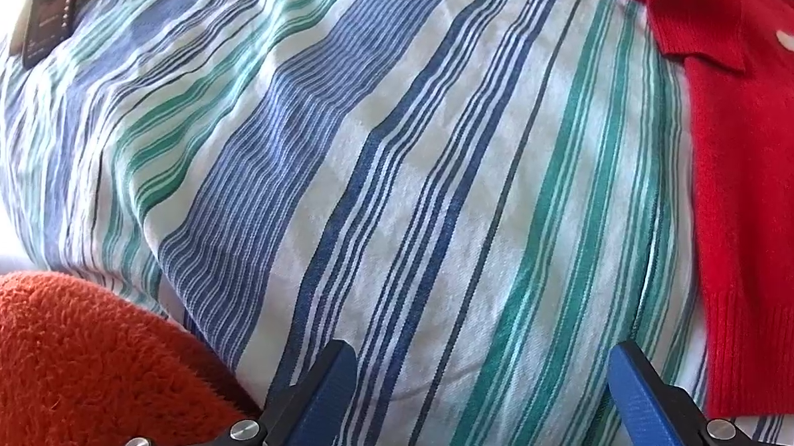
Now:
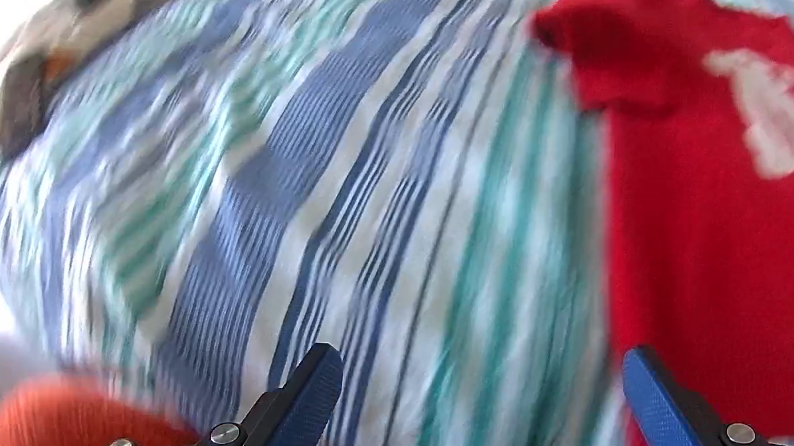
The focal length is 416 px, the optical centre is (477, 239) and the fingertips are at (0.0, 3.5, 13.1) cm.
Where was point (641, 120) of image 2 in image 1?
[721, 77]
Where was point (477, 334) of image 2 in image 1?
[559, 256]
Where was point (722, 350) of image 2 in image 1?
out of view
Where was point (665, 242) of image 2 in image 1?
[749, 193]
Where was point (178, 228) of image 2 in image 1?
[214, 113]
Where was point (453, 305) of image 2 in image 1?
[535, 220]
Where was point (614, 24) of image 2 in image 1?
out of view
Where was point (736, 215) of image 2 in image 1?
out of view
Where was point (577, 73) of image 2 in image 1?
[656, 22]
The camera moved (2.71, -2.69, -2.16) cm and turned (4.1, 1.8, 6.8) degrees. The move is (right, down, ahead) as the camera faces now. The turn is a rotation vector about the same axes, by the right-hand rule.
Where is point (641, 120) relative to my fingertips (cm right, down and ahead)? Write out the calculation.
In image 1: (721, 77)
Lens distortion: too large to triangulate
Depth: about 24.5 cm
Right of the camera: about 10.5 cm
Down from the camera: about -7.6 cm
From the fingertips = (right, down, depth) - fingertips = (10.5, -7.6, 24.5) - (0.0, 3.5, 13.1) = (10.5, -11.1, 11.4) cm
If I closed now, would that point be between the fingertips? no
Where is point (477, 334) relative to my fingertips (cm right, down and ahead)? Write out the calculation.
In image 1: (559, 256)
Lens distortion: small
With the camera's turn undone = (559, 256) rotated by (-4.1, -1.8, -6.8) degrees = (549, 277)
Parallax in x = 549 - 477 = 72 px
Pixels from centre = 549 - 477 = 72 px
Depth = (focal length * move right - pixels from centre * move ahead) / parallax = (416 * 2.71 - 72 * (-2.16)) / 72 = (1127.36 - (-155.52)) / 72 = 1282.88 / 72 = 17.8 cm
Right of the camera = (x - centre x) * depth / focal length = (477 - 477) * 17.8 / 416 = 0.0 cm
Down from the camera = (y - centre y) * depth / focal length = (334 - 239) * 17.8 / 416 = 4.1 cm
From the fingertips = (right, down, depth) - fingertips = (0.0, 4.1, 17.8) - (0.0, 3.5, 13.1) = (0.0, 0.6, 4.7) cm
If I closed now, would that point be between the fingertips? no
